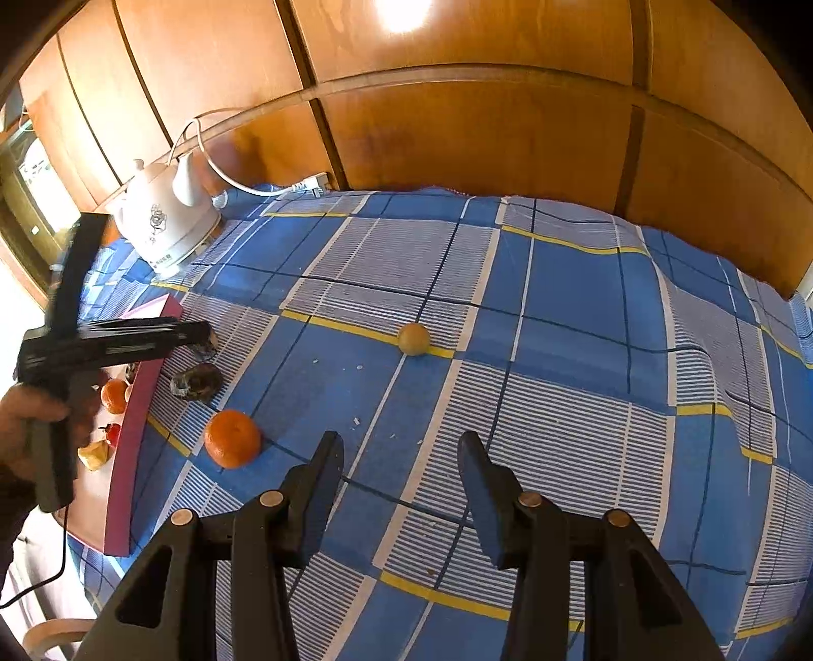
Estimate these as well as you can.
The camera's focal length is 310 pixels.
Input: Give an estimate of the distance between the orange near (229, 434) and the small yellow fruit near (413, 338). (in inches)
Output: 5.7
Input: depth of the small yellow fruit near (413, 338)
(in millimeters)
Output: 219
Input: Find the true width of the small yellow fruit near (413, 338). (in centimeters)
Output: 2.3
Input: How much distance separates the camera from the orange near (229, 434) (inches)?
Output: 7.2
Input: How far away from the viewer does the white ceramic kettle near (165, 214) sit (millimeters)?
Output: 319
